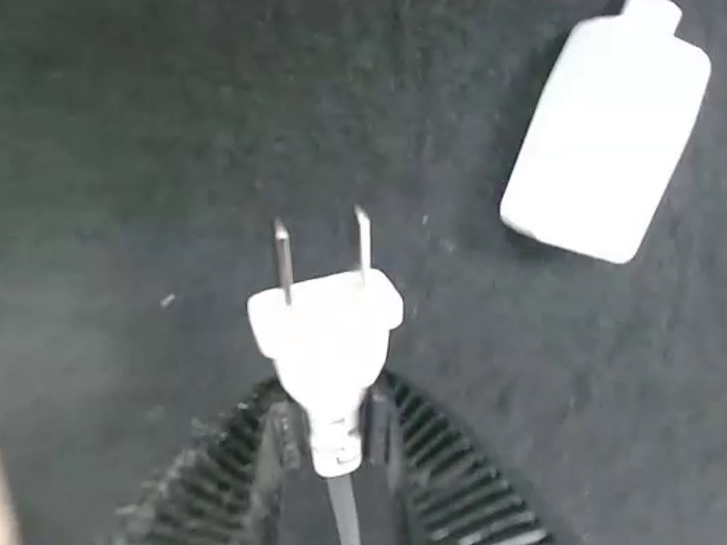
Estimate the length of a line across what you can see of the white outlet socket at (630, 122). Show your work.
Physical size ≈ 3.4 cm
Edges: (545, 86), (684, 145)
Size in the image = √((684 − 545)² + (145 − 86)²) = 151 px
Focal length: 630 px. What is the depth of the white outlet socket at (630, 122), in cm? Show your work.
Distance from the camera = focal length × physical size ÷ size in the image = 630 × 3.4 ÷ 151 = 14.2 cm
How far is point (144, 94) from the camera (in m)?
0.124
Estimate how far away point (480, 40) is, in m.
0.139
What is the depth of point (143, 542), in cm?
8.3
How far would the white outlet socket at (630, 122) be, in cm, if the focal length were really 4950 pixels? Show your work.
Distance from the camera = focal length × physical size ÷ size in the image = 4950 × 3.4 ÷ 151 = 111.5 cm
